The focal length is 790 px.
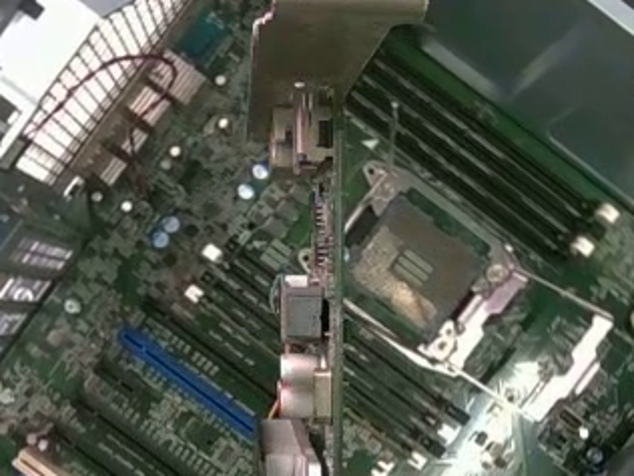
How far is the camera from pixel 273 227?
1.331 ft

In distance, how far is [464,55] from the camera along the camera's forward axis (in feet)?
1.328

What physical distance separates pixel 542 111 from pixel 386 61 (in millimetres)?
81

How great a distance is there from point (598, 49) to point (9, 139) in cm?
20.9

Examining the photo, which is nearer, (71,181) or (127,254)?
(71,181)

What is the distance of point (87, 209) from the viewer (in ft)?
1.315

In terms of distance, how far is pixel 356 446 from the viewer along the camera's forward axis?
40.2 cm

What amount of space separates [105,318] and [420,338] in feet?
0.532

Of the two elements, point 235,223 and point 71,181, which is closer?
point 71,181

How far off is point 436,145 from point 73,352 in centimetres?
21.4

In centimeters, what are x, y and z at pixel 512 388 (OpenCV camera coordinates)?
(10.0, 7.8, 40.7)

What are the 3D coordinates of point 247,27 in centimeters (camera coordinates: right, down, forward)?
(-3.6, -10.6, 41.7)

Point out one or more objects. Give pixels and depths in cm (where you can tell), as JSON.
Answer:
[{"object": "gpu", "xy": [309, 432]}, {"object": "motherboard", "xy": [121, 308], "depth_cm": 40.1}]

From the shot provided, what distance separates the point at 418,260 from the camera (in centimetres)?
41.1

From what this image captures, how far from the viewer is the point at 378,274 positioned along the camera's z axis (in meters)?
0.409

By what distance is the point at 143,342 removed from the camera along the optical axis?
15.41 inches

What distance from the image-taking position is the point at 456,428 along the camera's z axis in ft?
1.326

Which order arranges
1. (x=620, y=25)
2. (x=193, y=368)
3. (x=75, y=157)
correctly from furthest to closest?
(x=193, y=368)
(x=75, y=157)
(x=620, y=25)
